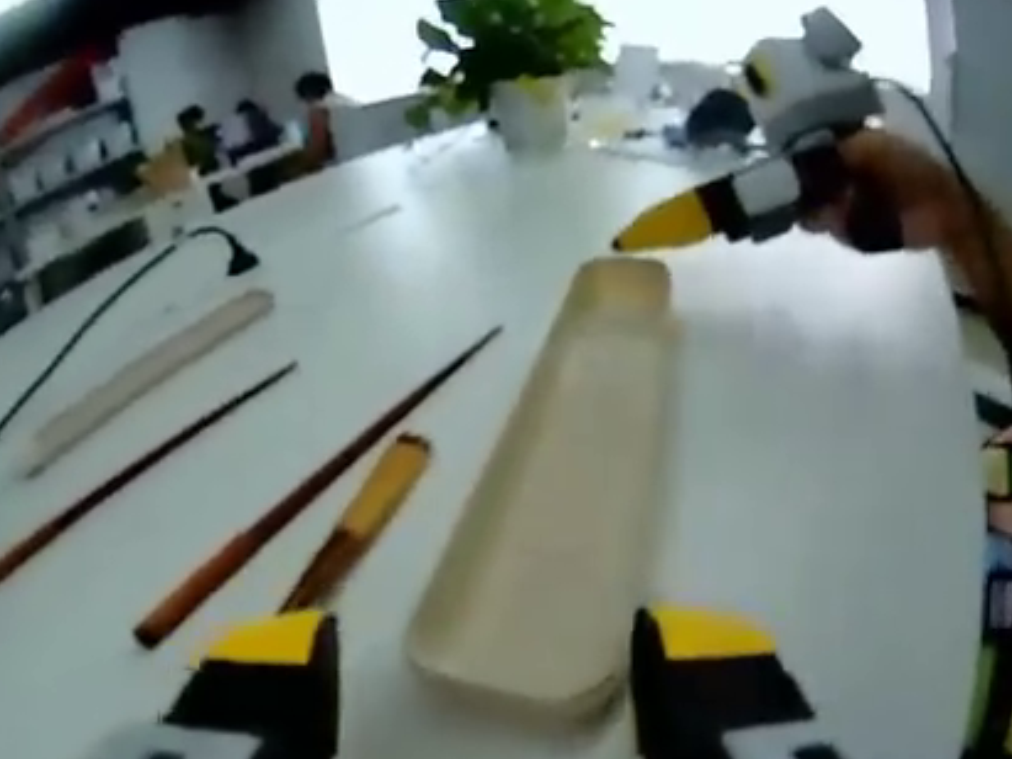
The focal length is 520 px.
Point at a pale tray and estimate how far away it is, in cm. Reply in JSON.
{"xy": [520, 622], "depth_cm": 13.2}
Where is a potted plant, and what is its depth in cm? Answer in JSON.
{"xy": [515, 38], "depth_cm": 77.1}
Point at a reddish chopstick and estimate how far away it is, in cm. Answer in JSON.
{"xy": [220, 568], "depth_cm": 15.8}
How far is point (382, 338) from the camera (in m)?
0.30
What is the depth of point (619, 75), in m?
1.22
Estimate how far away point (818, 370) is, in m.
0.20
